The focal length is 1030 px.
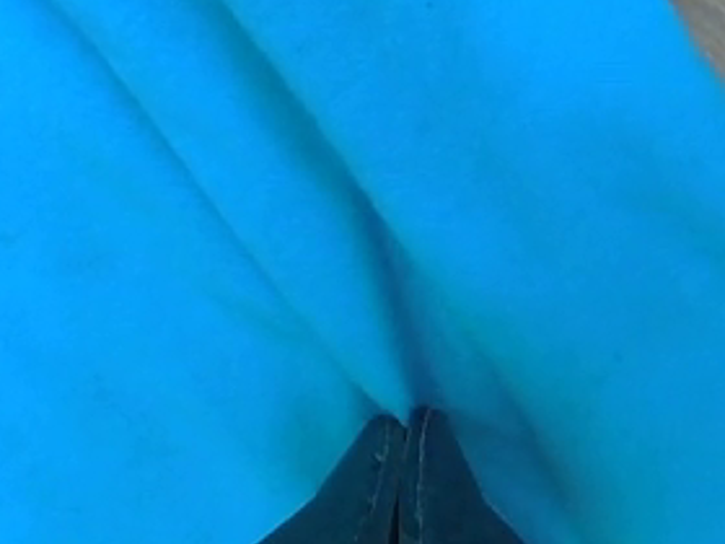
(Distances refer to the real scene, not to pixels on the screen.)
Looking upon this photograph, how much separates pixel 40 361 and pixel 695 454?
0.317 ft

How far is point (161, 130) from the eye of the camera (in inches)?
5.56

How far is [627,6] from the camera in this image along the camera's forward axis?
12.9cm

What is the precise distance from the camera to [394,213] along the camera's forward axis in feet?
0.451

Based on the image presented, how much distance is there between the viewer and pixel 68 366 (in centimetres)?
15.5

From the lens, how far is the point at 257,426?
155 millimetres

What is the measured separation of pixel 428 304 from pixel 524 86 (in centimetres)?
3.3

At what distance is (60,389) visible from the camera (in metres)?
0.156

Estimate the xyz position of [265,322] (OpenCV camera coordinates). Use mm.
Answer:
(-14, 7, 151)

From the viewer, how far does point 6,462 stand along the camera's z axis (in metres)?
0.161

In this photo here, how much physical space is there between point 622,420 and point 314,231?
5.0 centimetres

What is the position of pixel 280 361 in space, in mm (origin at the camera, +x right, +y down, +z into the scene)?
(-12, 13, 152)

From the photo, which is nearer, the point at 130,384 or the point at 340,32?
the point at 340,32

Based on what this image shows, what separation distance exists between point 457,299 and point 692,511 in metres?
0.047

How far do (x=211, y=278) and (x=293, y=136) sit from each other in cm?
2.5

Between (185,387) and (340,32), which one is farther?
(185,387)

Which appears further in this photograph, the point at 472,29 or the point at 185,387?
the point at 185,387

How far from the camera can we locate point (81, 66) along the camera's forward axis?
14.3 cm

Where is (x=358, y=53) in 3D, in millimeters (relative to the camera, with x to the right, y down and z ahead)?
(0, -28, 132)

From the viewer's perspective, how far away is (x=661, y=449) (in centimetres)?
14.1

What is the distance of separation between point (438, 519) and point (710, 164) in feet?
0.207
